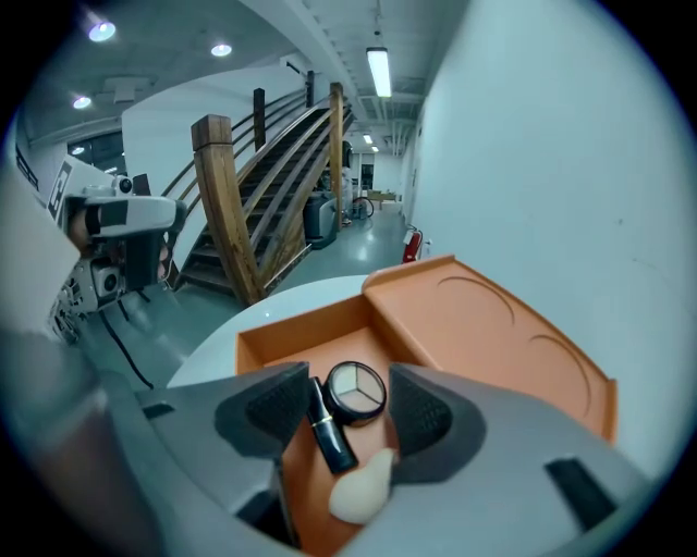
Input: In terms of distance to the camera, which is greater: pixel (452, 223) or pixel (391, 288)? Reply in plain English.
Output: Farther: pixel (452, 223)
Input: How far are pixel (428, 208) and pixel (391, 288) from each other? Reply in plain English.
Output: About 167.6cm apart.
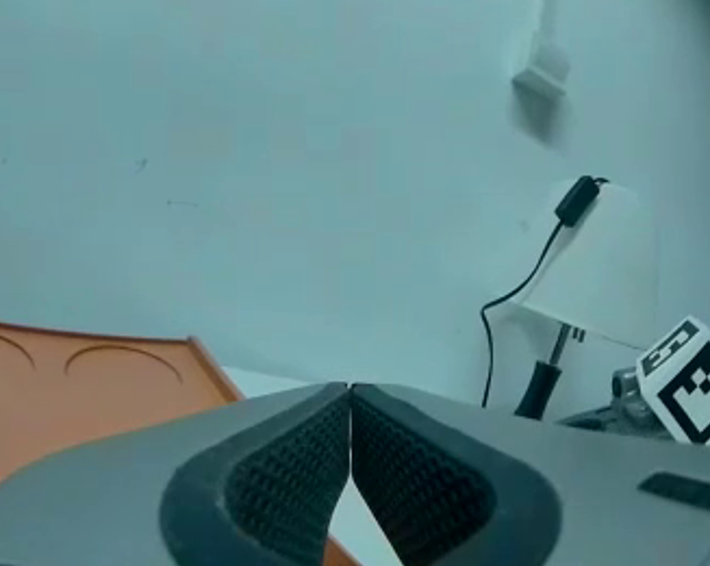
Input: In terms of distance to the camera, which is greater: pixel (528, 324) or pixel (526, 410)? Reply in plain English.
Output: Farther: pixel (528, 324)
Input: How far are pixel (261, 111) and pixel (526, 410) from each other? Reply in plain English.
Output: About 54.1cm apart.
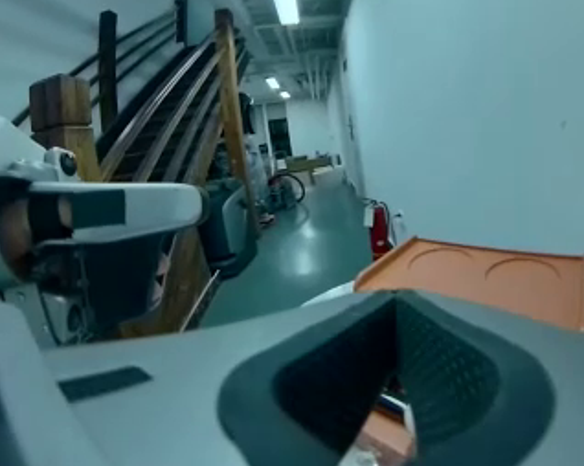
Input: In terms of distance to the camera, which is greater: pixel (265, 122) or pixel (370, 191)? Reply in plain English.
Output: Farther: pixel (265, 122)
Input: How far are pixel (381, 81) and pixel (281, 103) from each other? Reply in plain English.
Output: About 293.9cm apart.
